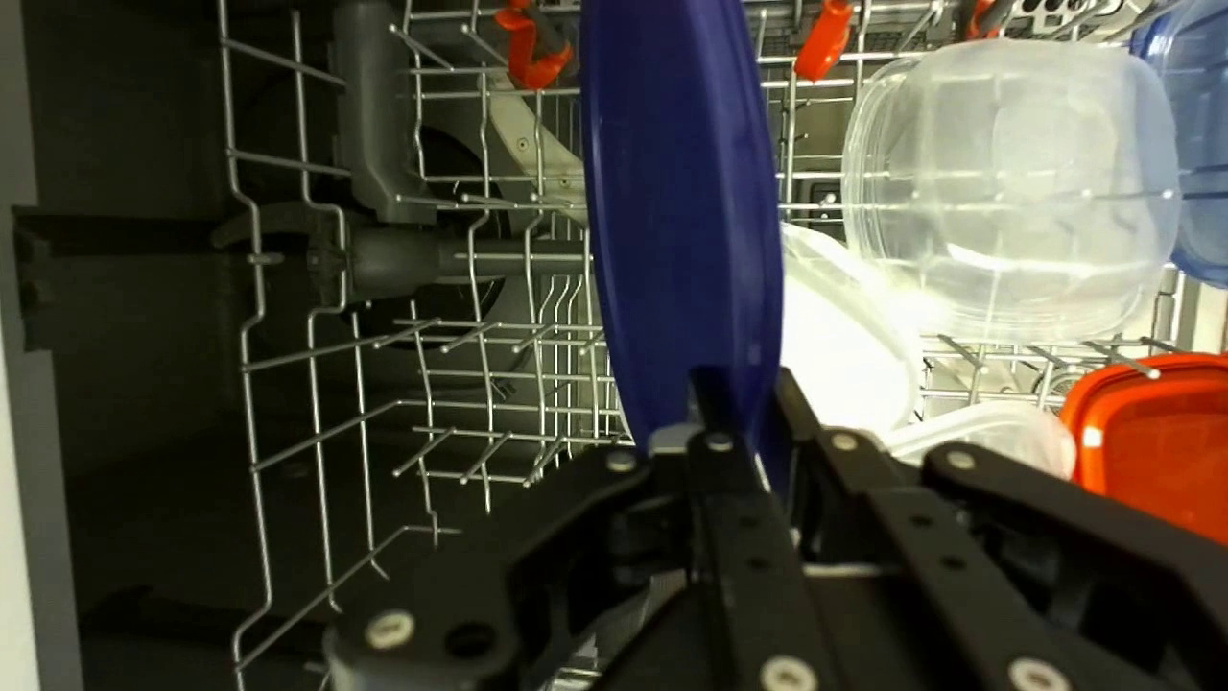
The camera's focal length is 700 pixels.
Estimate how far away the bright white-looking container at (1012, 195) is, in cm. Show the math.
Physical size ~ 16.0 cm
Edges: (1011, 40), (1011, 342)
Apparent size = 342 - 40 = 302 px
Distance from the camera = focal length * physical size / apparent size = 700 * 16.0 / 302 = 37.1 cm
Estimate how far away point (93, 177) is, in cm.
78.8
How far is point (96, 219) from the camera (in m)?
0.793
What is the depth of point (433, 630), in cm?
8.4
